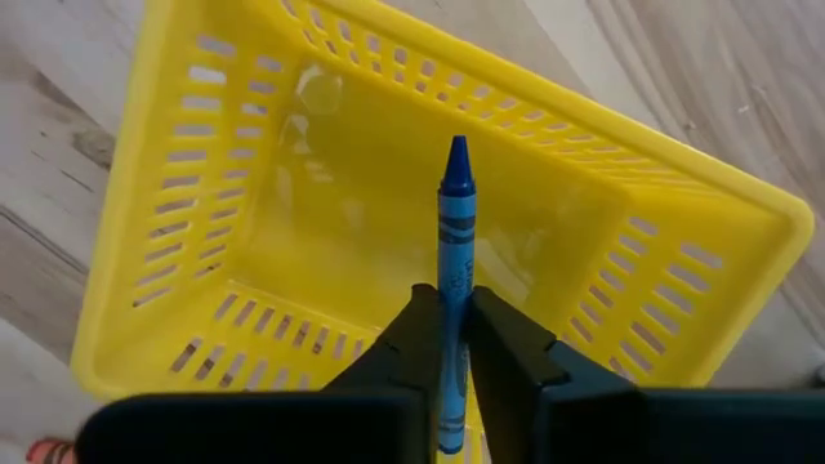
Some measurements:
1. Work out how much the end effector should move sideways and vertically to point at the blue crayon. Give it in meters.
left 0.003 m, up 0.032 m
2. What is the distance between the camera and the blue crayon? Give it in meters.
~0.091 m
